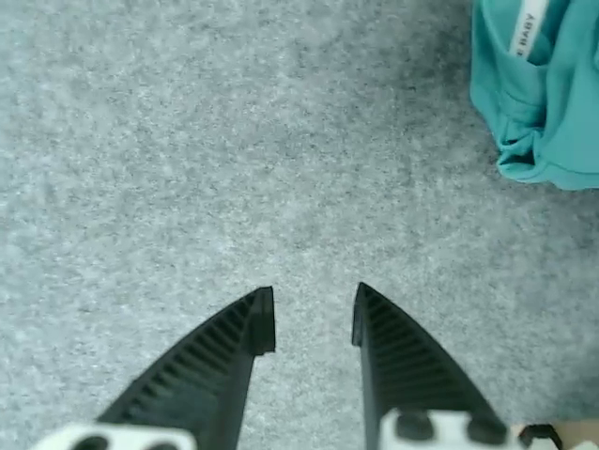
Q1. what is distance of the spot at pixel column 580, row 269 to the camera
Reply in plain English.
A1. The distance from the camera to the spot at pixel column 580, row 269 is 22.3 centimetres.

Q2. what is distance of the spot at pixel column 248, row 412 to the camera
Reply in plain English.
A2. The distance from the camera to the spot at pixel column 248, row 412 is 27.8 centimetres.

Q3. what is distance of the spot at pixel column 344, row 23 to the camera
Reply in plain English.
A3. The distance from the camera to the spot at pixel column 344, row 23 is 21.8 centimetres.

